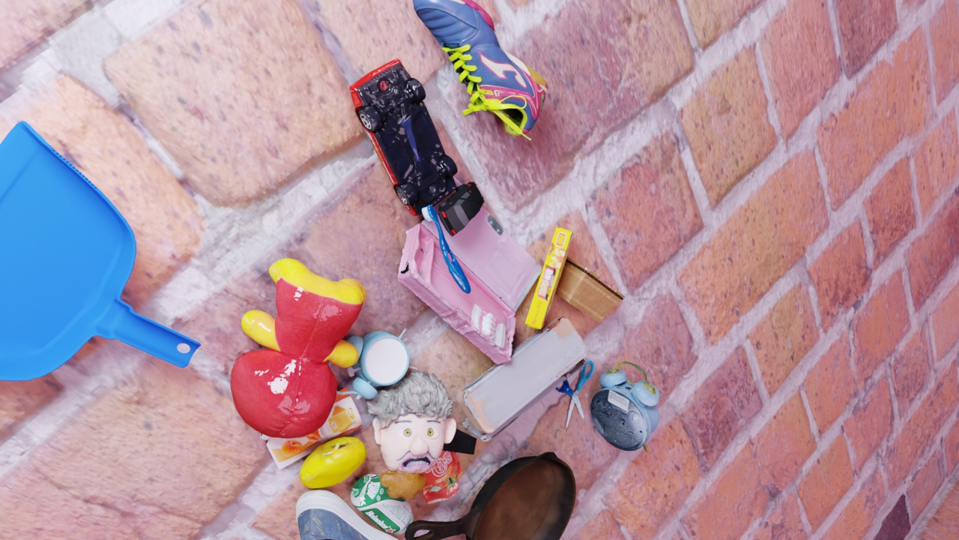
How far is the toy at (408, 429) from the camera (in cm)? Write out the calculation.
Edge pixels: (413, 370), (442, 500)
Real size across the view ~ 18.3 cm
Size in pixels = sqrt((442 - 413)**2 + (500 - 370)**2) = 133 px
Focal length ~ 690 px
Depth = focal length * real size / size in pixels = 690 * 18.3 / 133 = 94.9 cm
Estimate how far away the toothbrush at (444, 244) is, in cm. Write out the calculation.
Edge pixels: (426, 206), (466, 293)
Real size across the view ~ 12.4 cm
Size in pixels = sqrt((466 - 426)**2 + (293 - 206)**2) = 96 px
Depth = focal length * real size / size in pixels = 690 * 12.4 / 96 = 89.1 cm
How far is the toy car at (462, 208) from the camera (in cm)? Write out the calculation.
Edge pixels: (442, 223), (480, 191)
Real size across the view ~ 6.5 cm
Size in pixels = sqrt((480 - 442)**2 + (223 - 191)**2) = 50 px
Depth = focal length * real size / size in pixels = 690 * 6.5 / 50 = 89.7 cm
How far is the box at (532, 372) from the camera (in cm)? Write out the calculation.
Edge pixels: (473, 417), (578, 333)
Real size across the view ~ 20.4 cm
Size in pixels = sqrt((578 - 473)**2 + (417 - 333)**2) = 134 px
Depth = focal length * real size / size in pixels = 690 * 20.4 / 134 = 105.0 cm
